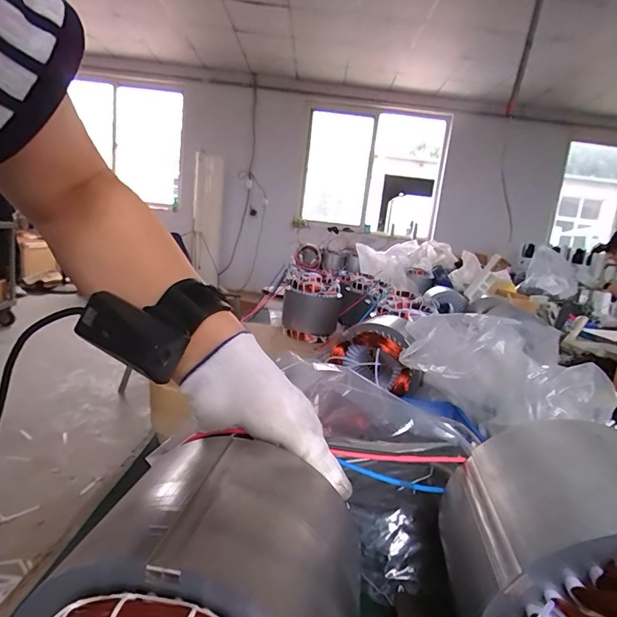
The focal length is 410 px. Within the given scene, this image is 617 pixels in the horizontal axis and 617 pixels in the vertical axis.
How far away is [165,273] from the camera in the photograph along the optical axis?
29.8 centimetres

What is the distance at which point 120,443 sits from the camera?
2005 mm

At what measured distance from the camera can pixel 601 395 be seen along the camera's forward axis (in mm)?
447

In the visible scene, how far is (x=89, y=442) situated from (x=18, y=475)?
29.8 cm

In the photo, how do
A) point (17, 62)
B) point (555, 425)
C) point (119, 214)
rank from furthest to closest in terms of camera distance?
point (119, 214), point (555, 425), point (17, 62)

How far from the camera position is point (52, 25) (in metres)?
0.213

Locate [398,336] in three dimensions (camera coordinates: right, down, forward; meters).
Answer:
(0.152, 0.048, 0.688)

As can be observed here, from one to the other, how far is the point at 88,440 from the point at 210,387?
2119 millimetres

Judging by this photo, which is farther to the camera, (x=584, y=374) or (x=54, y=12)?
(x=584, y=374)

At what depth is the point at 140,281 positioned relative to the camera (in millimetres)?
285

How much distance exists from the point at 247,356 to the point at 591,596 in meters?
0.207

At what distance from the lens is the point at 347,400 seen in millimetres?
508

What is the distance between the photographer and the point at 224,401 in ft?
0.869

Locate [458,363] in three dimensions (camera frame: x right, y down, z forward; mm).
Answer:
(232, 85, 628)

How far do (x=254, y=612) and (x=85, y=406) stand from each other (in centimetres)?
264.4

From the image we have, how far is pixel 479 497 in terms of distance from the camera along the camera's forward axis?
0.805 ft

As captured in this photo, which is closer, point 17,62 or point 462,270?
point 17,62

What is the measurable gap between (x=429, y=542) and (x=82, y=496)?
1746mm

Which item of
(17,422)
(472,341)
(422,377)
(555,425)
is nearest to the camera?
(555,425)

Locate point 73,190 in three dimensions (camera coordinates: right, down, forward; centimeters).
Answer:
(-17.2, -8.6, 29.8)

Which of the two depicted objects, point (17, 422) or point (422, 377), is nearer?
point (422, 377)

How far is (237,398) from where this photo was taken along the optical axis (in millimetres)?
261

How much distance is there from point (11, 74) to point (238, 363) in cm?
19.6
